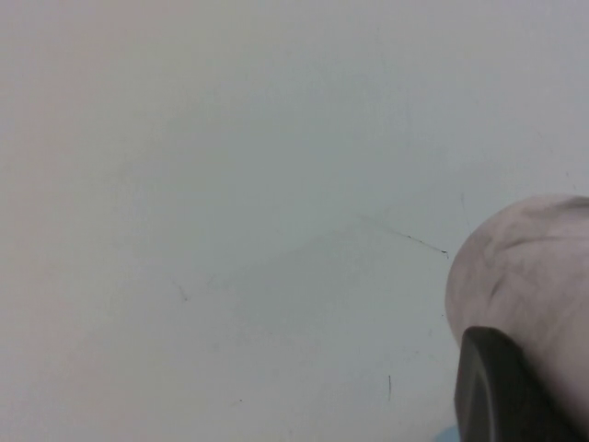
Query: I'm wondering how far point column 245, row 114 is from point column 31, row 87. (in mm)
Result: 98 millimeters
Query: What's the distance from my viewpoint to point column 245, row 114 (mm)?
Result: 276 millimeters
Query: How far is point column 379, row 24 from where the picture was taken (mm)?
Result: 286 millimeters
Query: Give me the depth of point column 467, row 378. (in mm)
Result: 116 millimeters
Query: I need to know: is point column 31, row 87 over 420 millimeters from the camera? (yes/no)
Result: no
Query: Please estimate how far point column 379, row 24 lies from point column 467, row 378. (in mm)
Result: 216 millimeters
